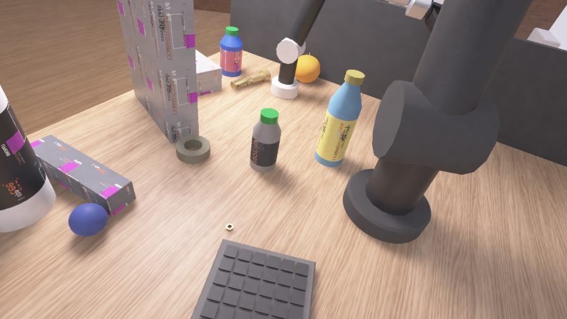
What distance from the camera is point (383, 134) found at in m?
0.397

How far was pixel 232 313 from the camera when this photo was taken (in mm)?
328

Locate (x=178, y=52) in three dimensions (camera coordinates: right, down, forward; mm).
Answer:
(-162, -165, 459)

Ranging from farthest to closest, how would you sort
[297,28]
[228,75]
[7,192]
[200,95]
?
[228,75] → [200,95] → [297,28] → [7,192]

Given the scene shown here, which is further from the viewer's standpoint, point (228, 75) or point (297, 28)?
point (228, 75)

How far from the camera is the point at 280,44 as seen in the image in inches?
26.22

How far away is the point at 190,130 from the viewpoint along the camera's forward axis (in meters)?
0.562

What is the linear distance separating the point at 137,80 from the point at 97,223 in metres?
0.332

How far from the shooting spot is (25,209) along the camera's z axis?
1.229 feet

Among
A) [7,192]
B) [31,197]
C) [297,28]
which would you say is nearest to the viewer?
[7,192]

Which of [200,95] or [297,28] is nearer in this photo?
[297,28]

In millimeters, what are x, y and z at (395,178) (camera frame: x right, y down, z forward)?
(157, 27, 416)

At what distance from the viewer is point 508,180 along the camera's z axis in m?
0.626

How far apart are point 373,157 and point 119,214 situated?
471 millimetres

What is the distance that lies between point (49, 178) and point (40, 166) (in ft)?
0.246

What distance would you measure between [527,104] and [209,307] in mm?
783

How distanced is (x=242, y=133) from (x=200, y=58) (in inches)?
9.65

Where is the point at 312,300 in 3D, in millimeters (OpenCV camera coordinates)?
(37, 177, 370)

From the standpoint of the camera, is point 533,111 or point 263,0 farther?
point 263,0

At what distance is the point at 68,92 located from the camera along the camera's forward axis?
1710mm

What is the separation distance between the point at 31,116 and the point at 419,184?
72.66 inches

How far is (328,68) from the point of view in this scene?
2.774 ft

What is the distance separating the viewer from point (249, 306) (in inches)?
13.25
